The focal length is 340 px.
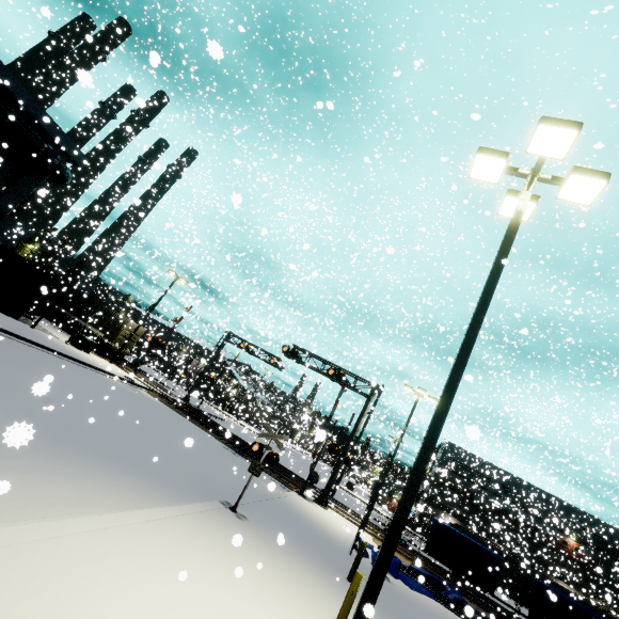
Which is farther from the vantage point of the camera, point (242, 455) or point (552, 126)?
point (242, 455)

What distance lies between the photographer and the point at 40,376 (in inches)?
567

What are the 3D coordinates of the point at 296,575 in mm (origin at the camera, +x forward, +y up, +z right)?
(9165, -6960, -348)

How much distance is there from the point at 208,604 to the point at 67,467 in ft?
15.7

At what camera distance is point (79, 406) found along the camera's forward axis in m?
13.6

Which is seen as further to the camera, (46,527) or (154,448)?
(154,448)

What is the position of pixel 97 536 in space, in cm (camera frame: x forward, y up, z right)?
(581, -377, -352)

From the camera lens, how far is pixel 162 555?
641cm

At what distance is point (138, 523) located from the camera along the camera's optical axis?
6995mm

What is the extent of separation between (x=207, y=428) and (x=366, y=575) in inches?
705

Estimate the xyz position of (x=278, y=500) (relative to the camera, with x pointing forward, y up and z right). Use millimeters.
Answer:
(16790, -9181, -1517)

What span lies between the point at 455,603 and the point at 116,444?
1759 cm

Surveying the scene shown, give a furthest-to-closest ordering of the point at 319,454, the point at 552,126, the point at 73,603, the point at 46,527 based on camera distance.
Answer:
the point at 319,454
the point at 552,126
the point at 46,527
the point at 73,603

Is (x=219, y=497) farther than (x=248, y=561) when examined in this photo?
Yes

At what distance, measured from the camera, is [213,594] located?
617 cm

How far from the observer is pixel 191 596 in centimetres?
577

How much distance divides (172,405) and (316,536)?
1942cm

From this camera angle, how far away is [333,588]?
32.4 ft

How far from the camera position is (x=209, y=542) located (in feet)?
26.4

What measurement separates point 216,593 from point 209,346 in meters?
68.7

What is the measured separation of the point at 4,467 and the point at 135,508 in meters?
2.74

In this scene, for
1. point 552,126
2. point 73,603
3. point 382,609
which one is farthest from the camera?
point 382,609

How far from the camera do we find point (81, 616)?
4.17m
